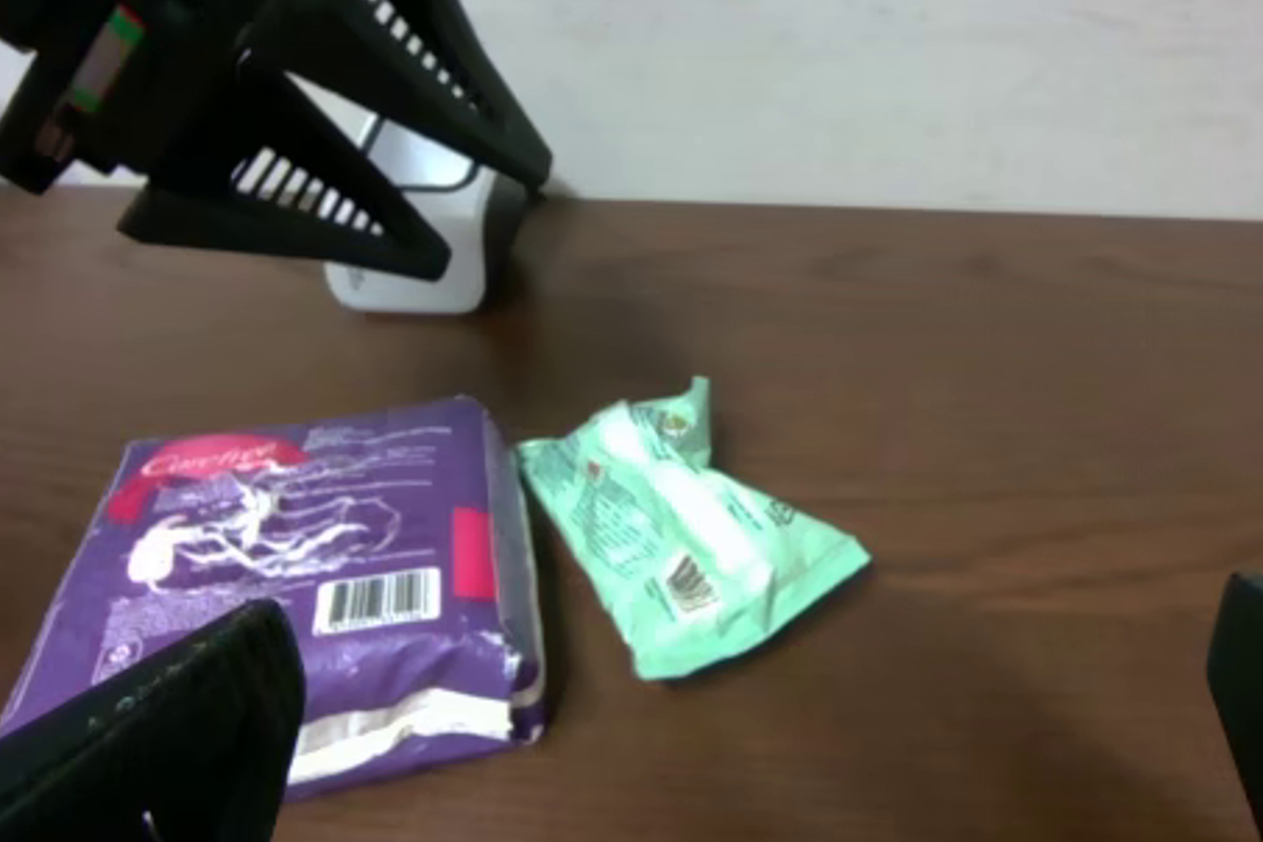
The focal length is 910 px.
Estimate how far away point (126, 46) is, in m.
0.181
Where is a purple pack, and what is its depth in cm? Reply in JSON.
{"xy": [349, 517], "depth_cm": 26.7}
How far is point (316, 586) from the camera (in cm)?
24.5
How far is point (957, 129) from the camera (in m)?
0.573
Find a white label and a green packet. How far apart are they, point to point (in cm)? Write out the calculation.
White label: at (394, 598), depth ≈ 24.4 cm
Green packet: at (709, 559), depth ≈ 28.7 cm
Difference in the image plane ≈ 8.4 cm
Depth difference = 28.7 - 24.4 = 4.3 cm
Straight-line distance = √(difference in the image plane² + depth difference²) = √(8.4² + 4.3²) = 9.4 cm
